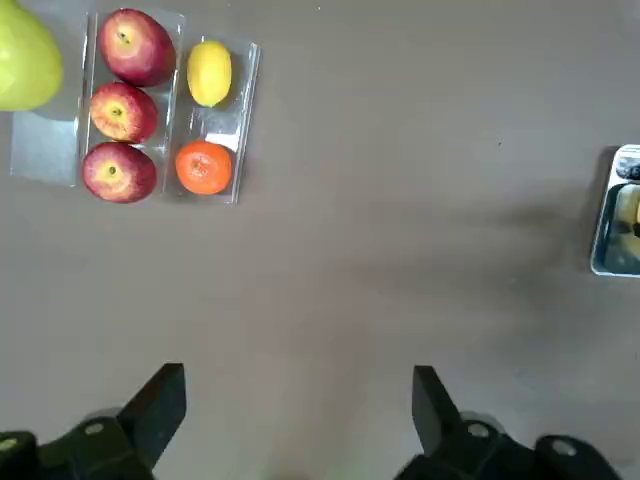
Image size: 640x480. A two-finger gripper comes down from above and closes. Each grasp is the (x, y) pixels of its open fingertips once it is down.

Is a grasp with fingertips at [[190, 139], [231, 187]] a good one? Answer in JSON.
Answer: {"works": true}

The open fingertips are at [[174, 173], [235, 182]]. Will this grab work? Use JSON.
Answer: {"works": false, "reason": "blocked"}

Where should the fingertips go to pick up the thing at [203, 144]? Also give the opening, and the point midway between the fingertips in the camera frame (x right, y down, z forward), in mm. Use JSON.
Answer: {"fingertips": [[205, 200], [206, 135]], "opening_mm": 90, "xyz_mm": [-163, -109, 546]}

